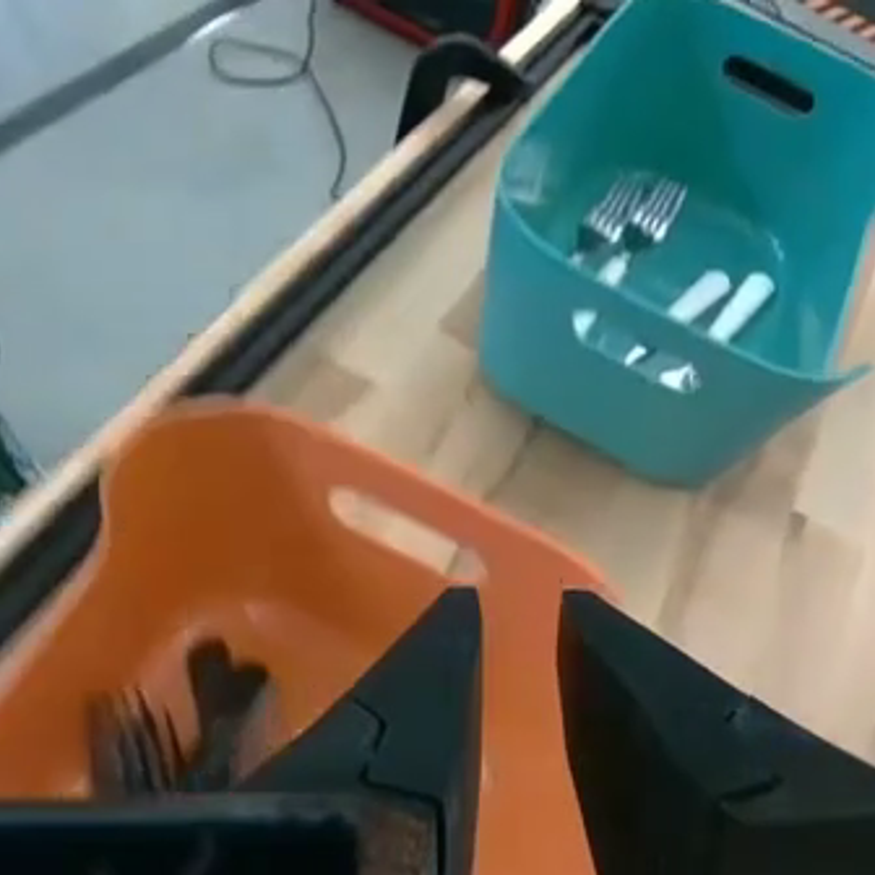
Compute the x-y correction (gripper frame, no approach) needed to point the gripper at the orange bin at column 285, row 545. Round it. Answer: Left 0.07 meters, then down 0.08 meters
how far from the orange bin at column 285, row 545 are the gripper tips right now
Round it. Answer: Approximately 0.23 meters
